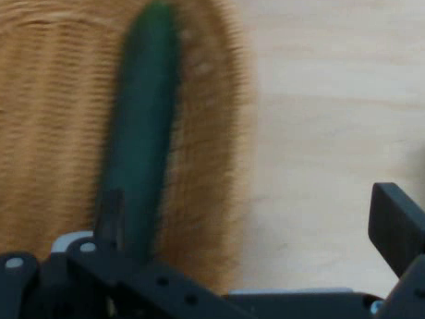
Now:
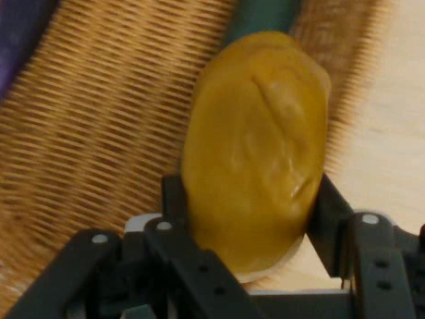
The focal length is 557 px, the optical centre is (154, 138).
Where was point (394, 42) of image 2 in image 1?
[274, 151]
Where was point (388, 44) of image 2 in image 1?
[268, 154]
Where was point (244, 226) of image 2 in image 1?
out of view
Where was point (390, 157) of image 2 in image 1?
[289, 273]
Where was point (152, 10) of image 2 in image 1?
[31, 150]
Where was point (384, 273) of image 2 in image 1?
on the gripper
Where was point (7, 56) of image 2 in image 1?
out of view
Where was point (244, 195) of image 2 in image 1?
out of view
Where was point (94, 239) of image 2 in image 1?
on the gripper
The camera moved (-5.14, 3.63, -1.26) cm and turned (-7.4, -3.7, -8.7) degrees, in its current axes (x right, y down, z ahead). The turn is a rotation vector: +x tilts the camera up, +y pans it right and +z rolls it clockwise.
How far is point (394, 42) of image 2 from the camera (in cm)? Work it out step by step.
In image 1: (274, 151)
Lens distortion: small
Without the rotation = (274, 151) rotated by (7.4, 3.7, 8.7) degrees = (315, 100)
Parallax in x = 315 - 394 = -79 px
Pixels from centre = 315 - 154 = 161 px
Depth = (focal length * move right - pixels from centre * move ahead) / parallax = (557 * (-5.14) - 161 * (-1.26)) / (-79) = (-2862.98 - (-202.86)) / (-79) = -2660.12 / (-79) = 33.7 cm
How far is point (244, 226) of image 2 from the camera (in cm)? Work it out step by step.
In image 1: out of view, so can't triangulate
Depth by eye ~ 17.2 cm
